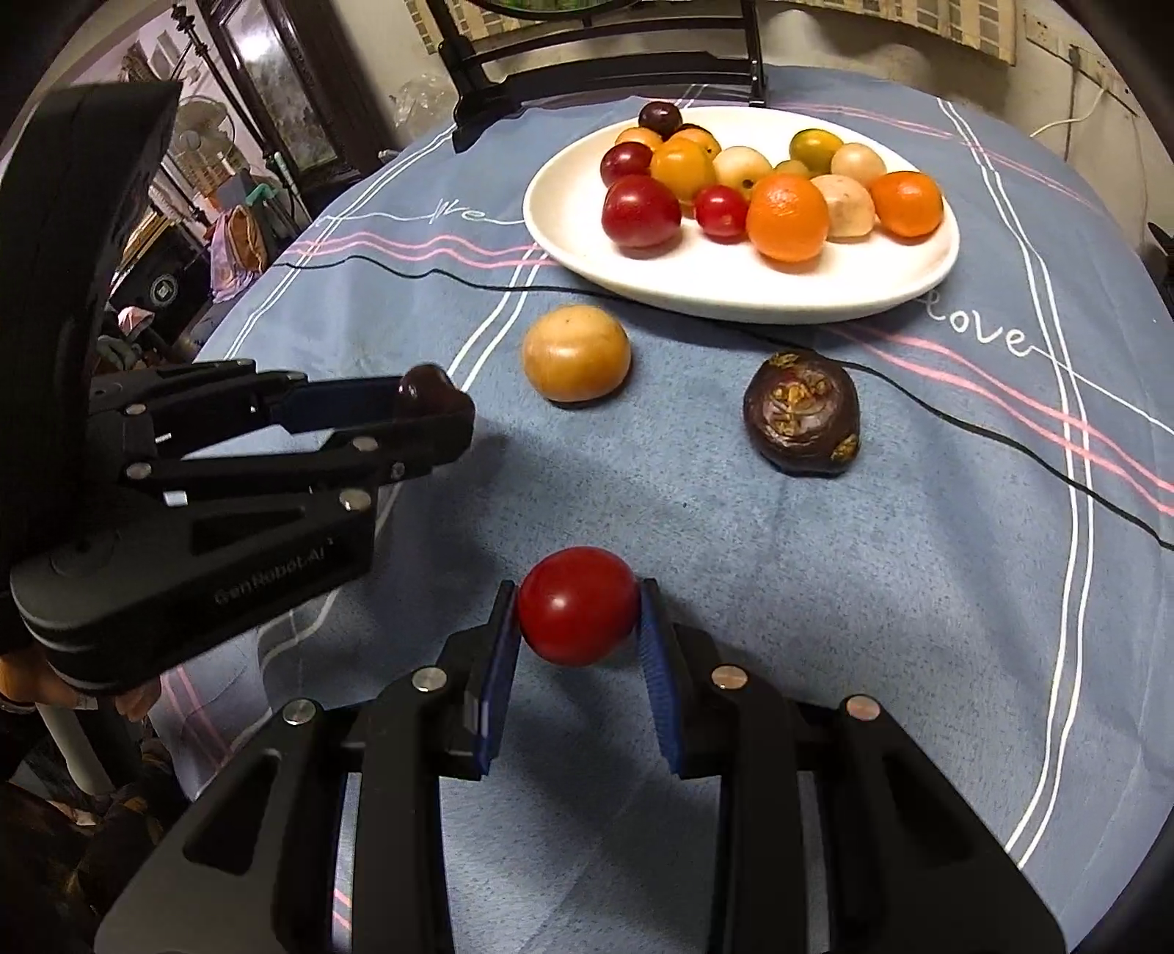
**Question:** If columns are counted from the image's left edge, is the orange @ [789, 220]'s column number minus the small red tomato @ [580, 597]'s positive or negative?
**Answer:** positive

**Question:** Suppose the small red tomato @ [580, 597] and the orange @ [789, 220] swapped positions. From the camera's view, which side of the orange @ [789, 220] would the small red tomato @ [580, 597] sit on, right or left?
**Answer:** right

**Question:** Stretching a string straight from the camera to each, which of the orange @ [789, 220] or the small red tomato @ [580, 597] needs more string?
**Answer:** the orange

